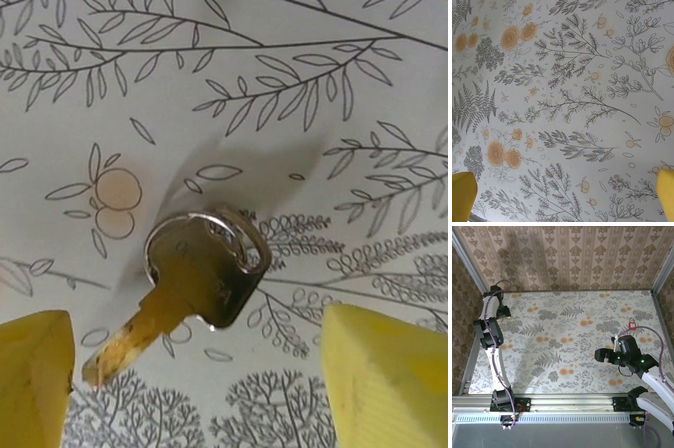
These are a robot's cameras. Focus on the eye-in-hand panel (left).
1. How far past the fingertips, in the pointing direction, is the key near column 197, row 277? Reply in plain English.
The key near column 197, row 277 lies ahead of the gripper tips, along the gripper axis, by 0.4 inches.
